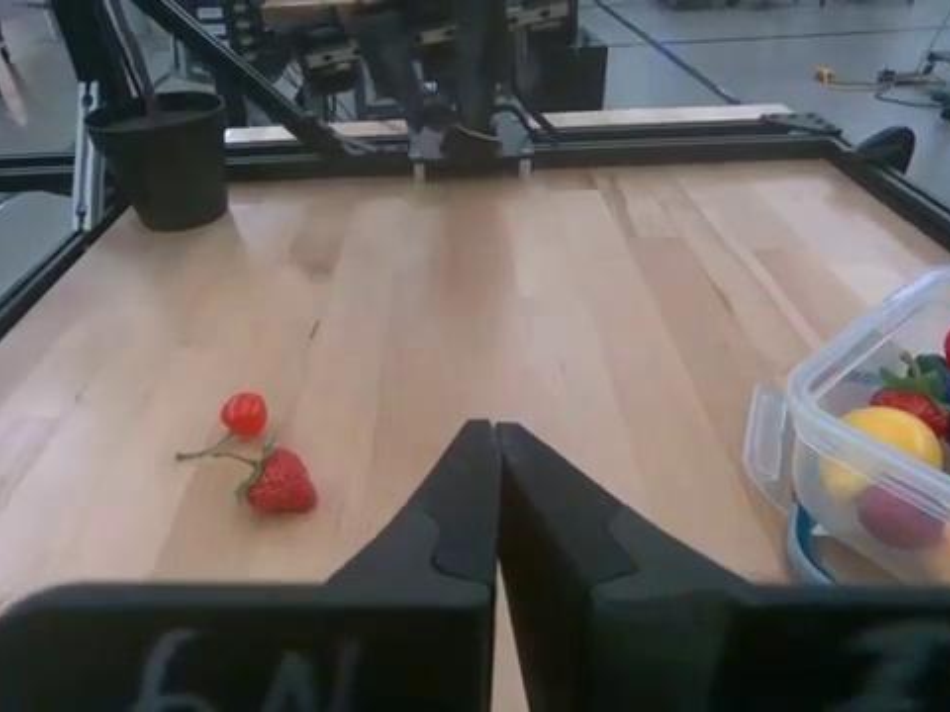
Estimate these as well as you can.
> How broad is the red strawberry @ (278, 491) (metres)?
About 0.036 m
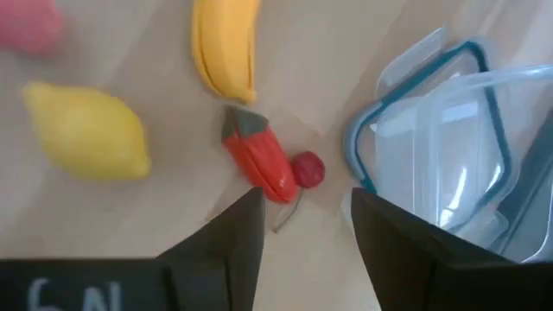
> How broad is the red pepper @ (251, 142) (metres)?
About 0.030 m
